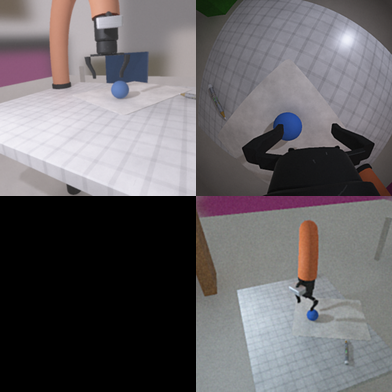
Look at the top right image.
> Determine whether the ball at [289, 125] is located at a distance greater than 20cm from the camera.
No.
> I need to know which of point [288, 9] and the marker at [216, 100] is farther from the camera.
The marker at [216, 100] lies farther out.
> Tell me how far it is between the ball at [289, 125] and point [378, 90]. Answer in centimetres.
24.9cm
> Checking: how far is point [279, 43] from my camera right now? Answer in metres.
That's 0.188m.
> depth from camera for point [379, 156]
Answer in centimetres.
It's 83.5cm away.
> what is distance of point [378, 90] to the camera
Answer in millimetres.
The camera is 182mm from point [378, 90].
